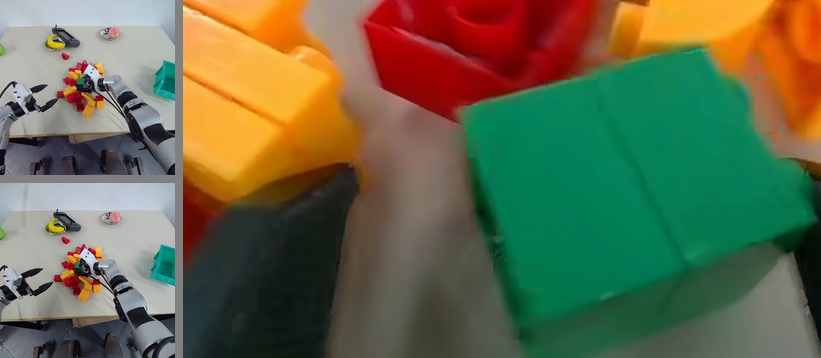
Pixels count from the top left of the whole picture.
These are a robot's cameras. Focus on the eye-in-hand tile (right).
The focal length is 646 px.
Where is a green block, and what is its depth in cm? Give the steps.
Pixel: (631, 204)
Opposite edges: (493, 243), (772, 150)
Span in the image = sqrt((772 - 493)**2 + (243 - 150)**2) = 294 px
Physical span ~ 3.9 cm
Distance from the camera = focal length * physical span / span in the image = 646 * 3.9 / 294 = 8.6 cm
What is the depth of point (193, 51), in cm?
9.1
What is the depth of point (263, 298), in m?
0.066
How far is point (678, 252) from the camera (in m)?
0.076
